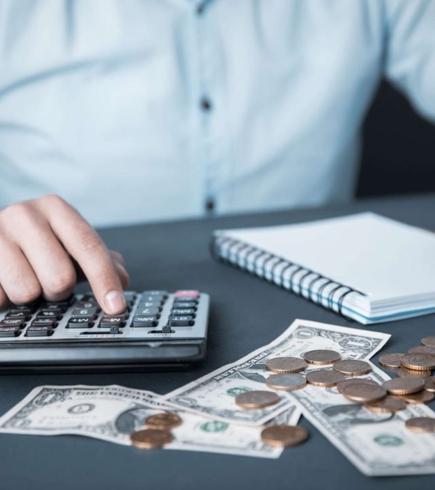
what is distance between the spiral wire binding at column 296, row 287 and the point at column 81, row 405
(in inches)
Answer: About 7.8 inches.
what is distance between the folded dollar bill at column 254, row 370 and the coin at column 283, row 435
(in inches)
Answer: About 2.8 inches.
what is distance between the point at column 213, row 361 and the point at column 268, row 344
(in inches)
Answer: About 1.5 inches.
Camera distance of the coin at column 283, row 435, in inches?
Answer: About 17.9 inches.
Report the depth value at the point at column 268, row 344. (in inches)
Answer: About 22.0 inches.
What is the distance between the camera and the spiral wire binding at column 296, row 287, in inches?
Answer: About 25.4 inches.
